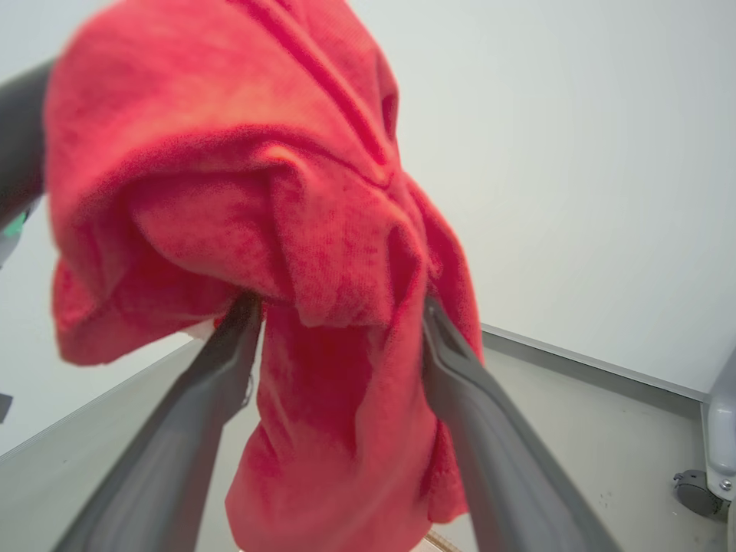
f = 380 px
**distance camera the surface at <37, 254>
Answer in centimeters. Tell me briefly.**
Maybe 57.4 centimeters.

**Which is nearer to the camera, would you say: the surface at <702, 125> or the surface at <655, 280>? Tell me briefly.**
I'd say the surface at <702, 125>.

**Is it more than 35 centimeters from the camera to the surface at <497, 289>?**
Yes

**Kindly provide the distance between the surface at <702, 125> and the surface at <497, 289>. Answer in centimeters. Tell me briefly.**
Around 42.7 centimeters, point to point.

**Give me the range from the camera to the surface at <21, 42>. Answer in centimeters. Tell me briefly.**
It's 50.6 centimeters away.

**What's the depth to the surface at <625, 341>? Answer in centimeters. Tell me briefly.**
It's 76.8 centimeters away.

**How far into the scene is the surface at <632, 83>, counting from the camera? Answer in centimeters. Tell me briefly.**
I'd say 61.6 centimeters.

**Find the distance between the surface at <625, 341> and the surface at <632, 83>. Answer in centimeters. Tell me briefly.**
Roughly 46.0 centimeters in a straight line.

